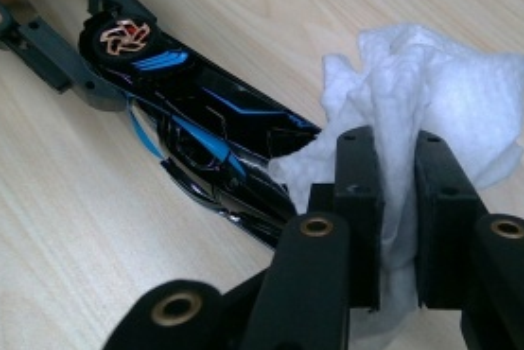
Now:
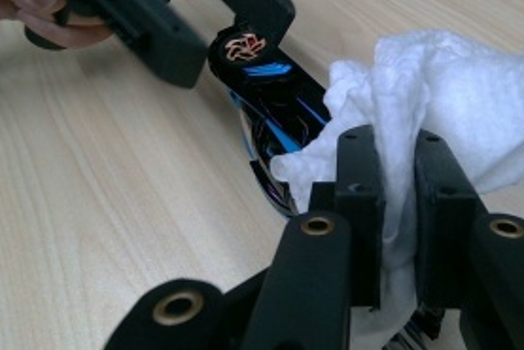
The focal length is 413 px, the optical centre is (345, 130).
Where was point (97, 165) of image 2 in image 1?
out of view
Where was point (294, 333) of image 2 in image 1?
on the gripper
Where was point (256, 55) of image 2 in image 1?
moved
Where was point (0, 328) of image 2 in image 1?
out of view
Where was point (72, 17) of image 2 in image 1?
moved
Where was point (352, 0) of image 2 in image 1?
out of view
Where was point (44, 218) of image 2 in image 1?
out of view
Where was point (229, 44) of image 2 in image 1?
moved
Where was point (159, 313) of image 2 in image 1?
on the gripper
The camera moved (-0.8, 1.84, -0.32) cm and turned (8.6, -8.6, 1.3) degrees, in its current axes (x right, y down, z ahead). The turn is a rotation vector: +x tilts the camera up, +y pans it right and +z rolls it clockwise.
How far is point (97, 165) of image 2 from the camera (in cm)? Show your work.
Same point in image 1: out of view, so can't triangulate
Depth ≈ 21.5 cm
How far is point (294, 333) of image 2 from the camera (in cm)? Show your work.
Same point in image 1: it moves with the camera, so can't triangulate
Depth ≈ 4.6 cm
